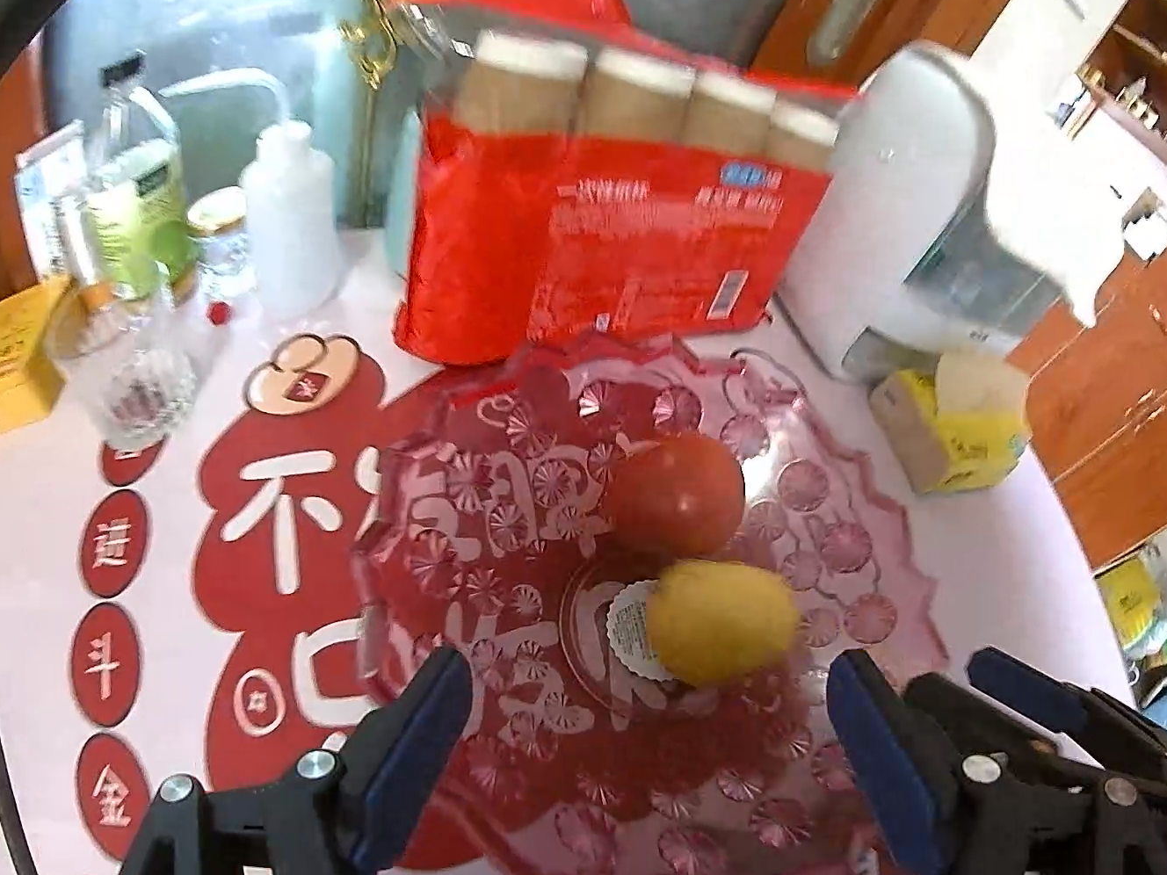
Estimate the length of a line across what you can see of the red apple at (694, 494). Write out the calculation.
True span ~ 6.7 cm
Edges: (604, 503), (744, 490)
Span in pixels = sqrt((744 - 604)**2 + (503 - 490)**2) = 141 px
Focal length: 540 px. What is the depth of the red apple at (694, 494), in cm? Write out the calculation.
Depth = focal length * true span / span in pixels = 540 * 6.7 / 141 = 25.7 cm
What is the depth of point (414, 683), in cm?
9.8
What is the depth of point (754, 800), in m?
0.210
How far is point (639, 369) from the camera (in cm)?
27.7
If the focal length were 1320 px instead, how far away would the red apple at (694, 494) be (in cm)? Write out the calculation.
Depth = focal length * true span / span in pixels = 1320 * 6.7 / 141 = 62.7 cm
